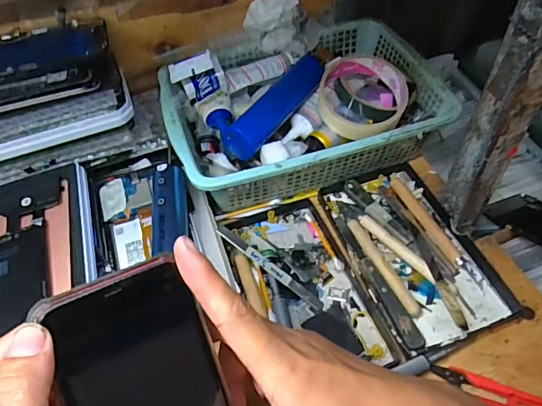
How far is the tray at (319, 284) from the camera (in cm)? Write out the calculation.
Edges: (218, 229), (404, 360)
True size ~ 19.7 cm
Size in pixels = sqrt((404 - 218)**2 + (360 - 229)**2) = 228 px
Focal length ~ 440 px
Depth = focal length * true size / size in pixels = 440 * 19.7 / 228 = 38.0 cm
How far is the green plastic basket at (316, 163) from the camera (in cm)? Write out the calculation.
Edges: (171, 145), (436, 74)
True size ~ 28.9 cm
Size in pixels = sqrt((436 - 171)**2 + (145 - 74)**2) = 274 px
Depth = focal length * true size / size in pixels = 440 * 28.9 / 274 = 46.4 cm
